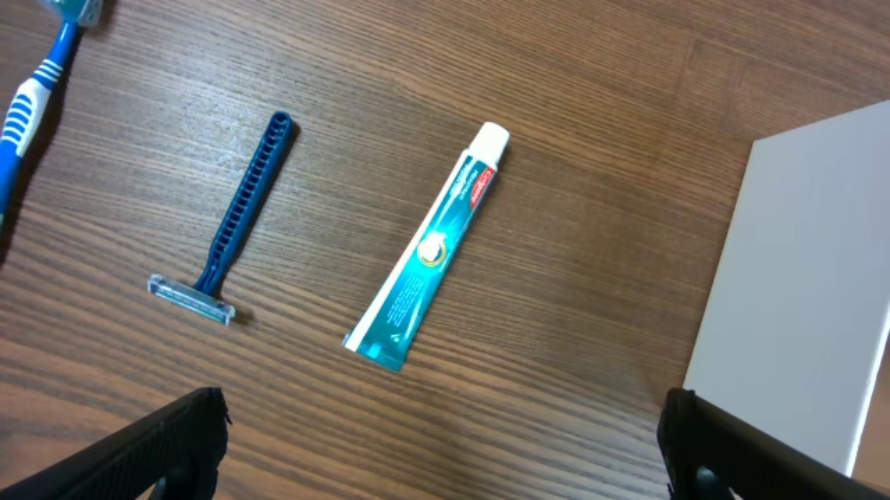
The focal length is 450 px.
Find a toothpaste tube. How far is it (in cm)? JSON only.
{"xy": [378, 339], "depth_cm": 24.4}
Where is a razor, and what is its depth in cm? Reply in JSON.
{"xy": [196, 297], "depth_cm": 22.5}
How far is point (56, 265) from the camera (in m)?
0.232
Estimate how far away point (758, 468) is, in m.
0.066
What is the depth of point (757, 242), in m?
0.249
